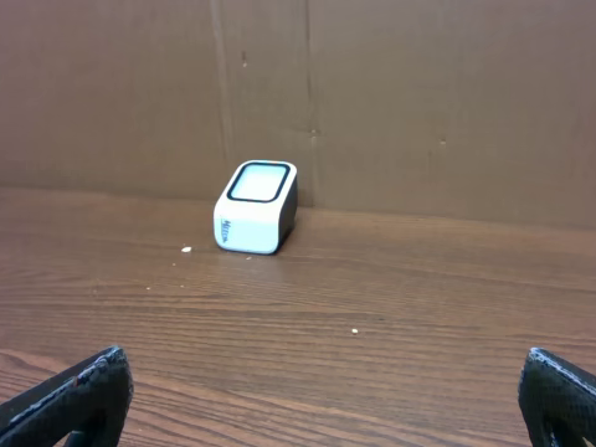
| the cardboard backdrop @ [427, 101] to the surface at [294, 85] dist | 194mm |
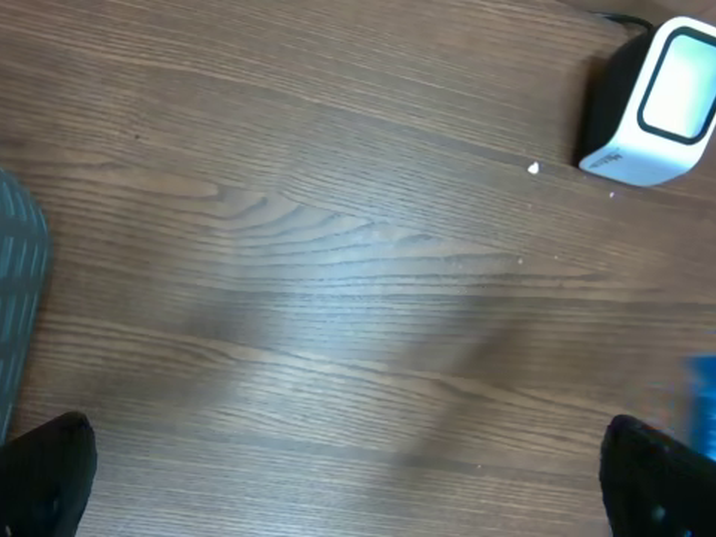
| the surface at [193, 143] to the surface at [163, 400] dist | 206mm |
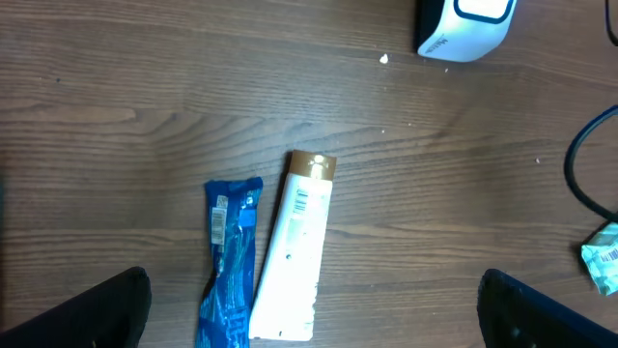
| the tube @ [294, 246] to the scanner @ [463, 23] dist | 303mm |
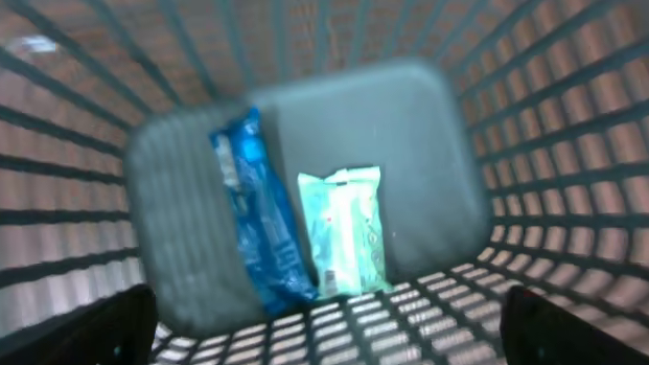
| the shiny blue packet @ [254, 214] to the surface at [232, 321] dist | 108mm |
